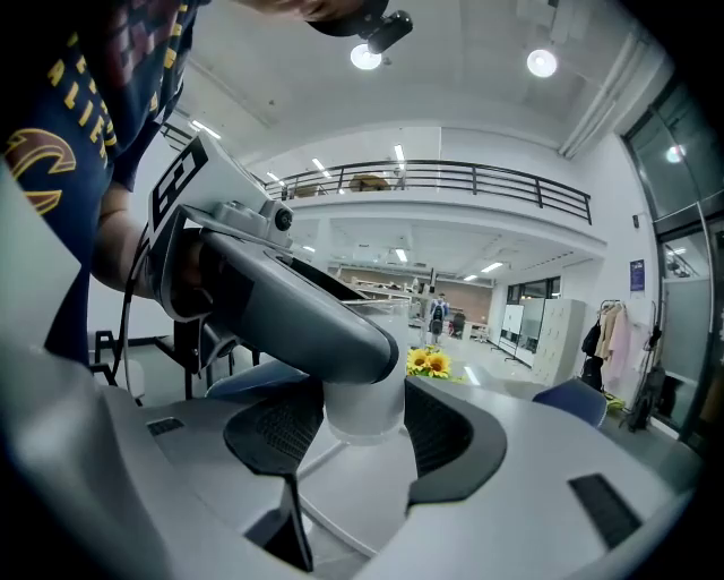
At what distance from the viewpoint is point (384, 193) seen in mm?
2668

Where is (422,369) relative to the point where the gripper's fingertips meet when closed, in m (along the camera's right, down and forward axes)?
(0.192, 0.190, 0.379)

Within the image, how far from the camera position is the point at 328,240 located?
10.365 feet

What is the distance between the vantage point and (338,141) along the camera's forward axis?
14.291 feet

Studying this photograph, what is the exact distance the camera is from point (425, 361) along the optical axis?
50.2 centimetres

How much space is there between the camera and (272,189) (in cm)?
415.5

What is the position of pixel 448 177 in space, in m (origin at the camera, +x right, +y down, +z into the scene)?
(1.582, -2.102, 2.613)

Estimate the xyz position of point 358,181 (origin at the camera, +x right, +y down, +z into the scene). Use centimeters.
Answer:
(-10.0, -232.3, 326.2)

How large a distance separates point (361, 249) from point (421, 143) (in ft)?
13.413

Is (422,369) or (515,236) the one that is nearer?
(422,369)

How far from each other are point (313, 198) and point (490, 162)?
368.9 cm

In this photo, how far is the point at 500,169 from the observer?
220.6 cm

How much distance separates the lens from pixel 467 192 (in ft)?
8.166

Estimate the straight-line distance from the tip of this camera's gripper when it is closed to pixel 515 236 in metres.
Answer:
3.446

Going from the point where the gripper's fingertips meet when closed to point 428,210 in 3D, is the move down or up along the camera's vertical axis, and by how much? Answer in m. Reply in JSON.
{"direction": "up", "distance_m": 1.368}

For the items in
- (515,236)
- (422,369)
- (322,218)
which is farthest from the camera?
(322,218)

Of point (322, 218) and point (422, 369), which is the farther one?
point (322, 218)

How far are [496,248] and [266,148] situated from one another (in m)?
7.182

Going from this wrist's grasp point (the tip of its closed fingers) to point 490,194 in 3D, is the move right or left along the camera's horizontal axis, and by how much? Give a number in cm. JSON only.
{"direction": "right", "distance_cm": 226.2}

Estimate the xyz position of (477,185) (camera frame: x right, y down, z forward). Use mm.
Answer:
(2065, -1901, 2428)

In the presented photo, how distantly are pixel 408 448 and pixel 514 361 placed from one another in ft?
19.097

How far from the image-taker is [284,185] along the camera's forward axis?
396.4 centimetres

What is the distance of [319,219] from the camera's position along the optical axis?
3.182 metres

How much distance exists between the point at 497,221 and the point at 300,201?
12.092ft

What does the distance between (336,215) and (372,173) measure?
128.0 cm

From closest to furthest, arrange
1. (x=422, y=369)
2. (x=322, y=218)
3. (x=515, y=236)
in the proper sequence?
(x=422, y=369)
(x=515, y=236)
(x=322, y=218)
